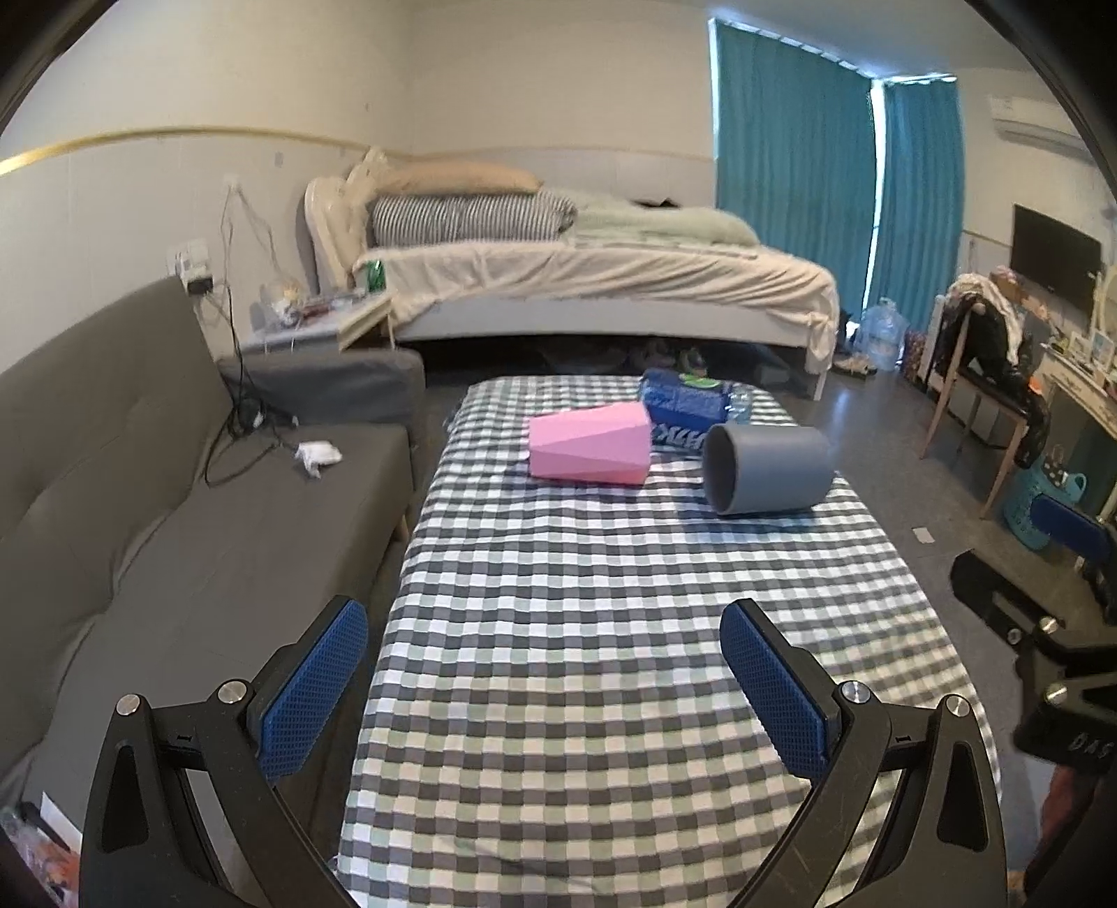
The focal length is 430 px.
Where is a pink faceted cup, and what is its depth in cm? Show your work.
Position in the image: (590, 448)
Opposite edges: (528, 443), (651, 443)
Span in pixels = 651 − 528 = 123 px
Actual span ≈ 9.6 cm
Depth = focal length × actual span / span in pixels = 430 × 9.6 / 123 = 33.6 cm
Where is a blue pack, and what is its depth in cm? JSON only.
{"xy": [681, 406], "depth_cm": 37.1}
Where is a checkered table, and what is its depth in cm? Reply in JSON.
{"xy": [594, 664], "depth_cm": 22.4}
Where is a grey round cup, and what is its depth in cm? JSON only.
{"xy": [768, 470], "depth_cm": 28.3}
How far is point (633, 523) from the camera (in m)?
0.319
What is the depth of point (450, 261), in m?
1.424
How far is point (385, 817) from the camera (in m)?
0.146
